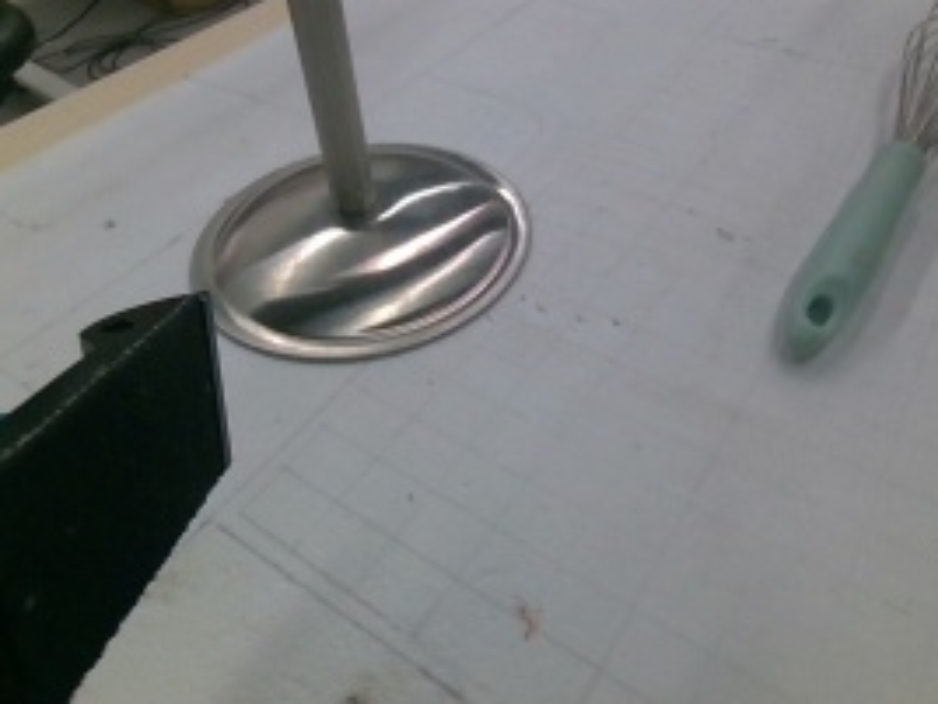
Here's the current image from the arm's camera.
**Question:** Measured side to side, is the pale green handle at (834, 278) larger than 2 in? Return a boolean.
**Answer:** false

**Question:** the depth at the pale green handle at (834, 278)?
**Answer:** 10.9 in

